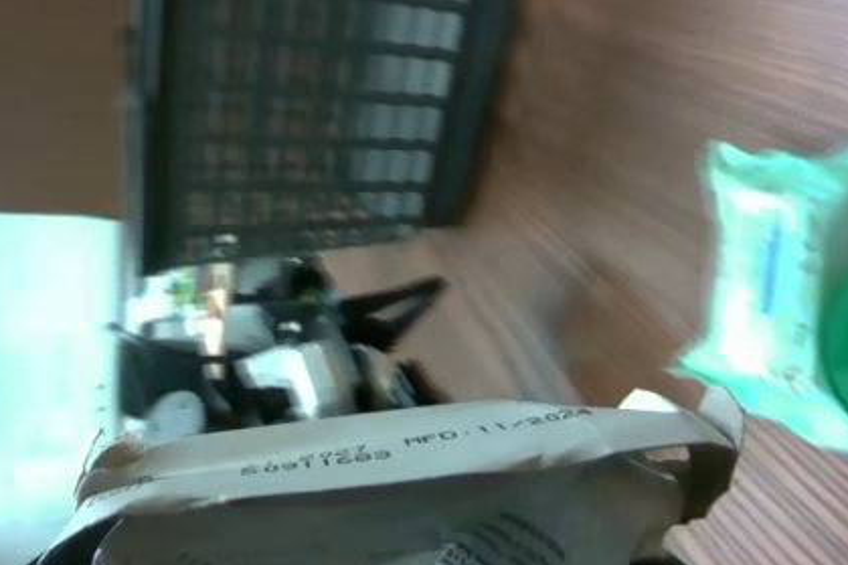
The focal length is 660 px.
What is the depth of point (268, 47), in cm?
44.8
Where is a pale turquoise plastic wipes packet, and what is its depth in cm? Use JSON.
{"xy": [800, 205], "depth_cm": 25.9}
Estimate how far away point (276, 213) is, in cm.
50.9
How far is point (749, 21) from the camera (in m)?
0.321
